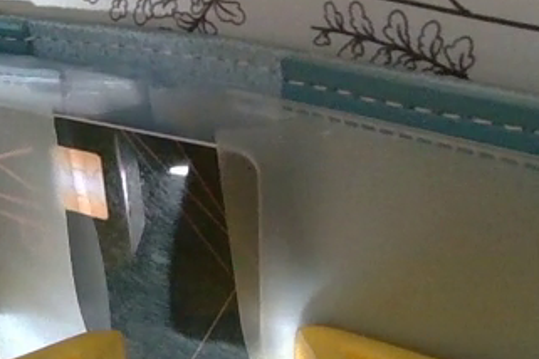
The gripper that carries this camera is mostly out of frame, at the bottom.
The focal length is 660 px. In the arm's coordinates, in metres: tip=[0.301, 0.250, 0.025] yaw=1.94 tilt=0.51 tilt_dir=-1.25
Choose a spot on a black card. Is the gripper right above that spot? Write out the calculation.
Black card: at (151, 213)
Going straight down, the gripper lands at: (218, 347)
Offset right in the image ≈ -0.010 m
Offset up in the image ≈ 0.020 m
Image right, in the arm's axes = (cos(yaw), sin(yaw)) = (cos(1.94), sin(1.94)) = (-0.361, 0.933)
Image up, in the arm's axes = (-sin(yaw), cos(yaw)) = (-0.933, -0.361)
Move = offset right × image right + offset up × image up = -0.010 × (-0.361, 0.933) + 0.020 × (-0.933, -0.361) = (-0.015, -0.017) m
Goal = tip + move = (0.301, 0.250) + (-0.015, -0.017) = (0.286, 0.233) m
Length of the move = √((-0.015)² + (-0.017)²) = 0.023 m
Lined up (within 0.02 m)? 0.023 ≥ 0.02, so no
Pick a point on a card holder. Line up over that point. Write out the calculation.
Card holder: at (531, 242)
Going straight down, the gripper lands at: (218, 347)
Offset right in the image ≈ 0.037 m
Offset up in the image ≈ 0.027 m
Image right, in the arm's axes = (cos(yaw), sin(yaw)) = (cos(1.94), sin(1.94)) = (-0.361, 0.933)
Image up, in the arm's axes = (-sin(yaw), cos(yaw)) = (-0.933, -0.361)
Move = offset right × image right + offset up × image up = 0.037 × (-0.361, 0.933) + 0.027 × (-0.933, -0.361) = (-0.039, 0.025) m
Goal = tip + move = (0.301, 0.250) + (-0.039, 0.025) = (0.262, 0.275) m
Length of the move = √((-0.039)² + 0.025²) = 0.046 m
Lined up before the move (within 0.02 m)? 0.046 ≥ 0.02, so no
